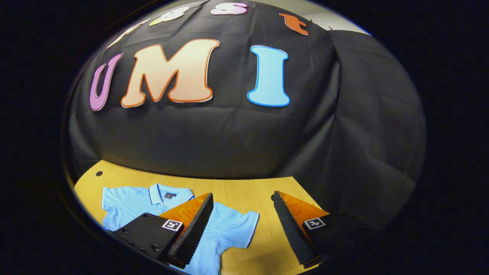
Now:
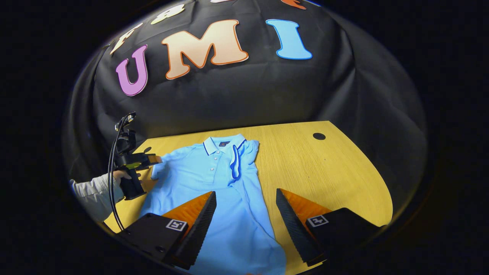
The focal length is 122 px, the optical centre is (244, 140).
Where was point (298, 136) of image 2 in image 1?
[254, 197]
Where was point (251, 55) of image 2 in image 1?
[216, 94]
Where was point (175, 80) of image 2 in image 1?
[129, 109]
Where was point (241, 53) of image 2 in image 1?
[205, 90]
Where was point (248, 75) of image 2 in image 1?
[206, 121]
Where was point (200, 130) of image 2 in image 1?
[150, 170]
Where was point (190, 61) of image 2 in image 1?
[148, 89]
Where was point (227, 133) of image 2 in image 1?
[176, 183]
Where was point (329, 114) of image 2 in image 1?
[293, 169]
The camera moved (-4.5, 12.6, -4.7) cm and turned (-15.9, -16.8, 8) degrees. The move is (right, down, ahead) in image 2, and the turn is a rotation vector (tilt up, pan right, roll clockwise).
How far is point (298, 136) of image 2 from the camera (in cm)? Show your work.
Same point in image 1: (254, 197)
Lens distortion: too large to triangulate
Depth by eye ≈ 45.2 cm
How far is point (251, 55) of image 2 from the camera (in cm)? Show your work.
Same point in image 1: (216, 94)
Lens distortion: too large to triangulate
Depth by eye ≈ 36.8 cm
